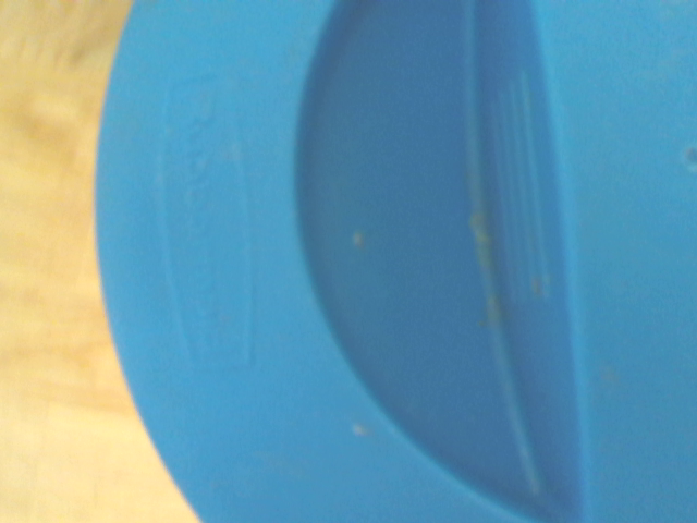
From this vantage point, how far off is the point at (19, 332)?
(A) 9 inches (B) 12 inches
(B)
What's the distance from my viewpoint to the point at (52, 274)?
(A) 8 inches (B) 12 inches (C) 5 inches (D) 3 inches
(B)
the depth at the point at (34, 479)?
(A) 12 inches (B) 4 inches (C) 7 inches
(A)
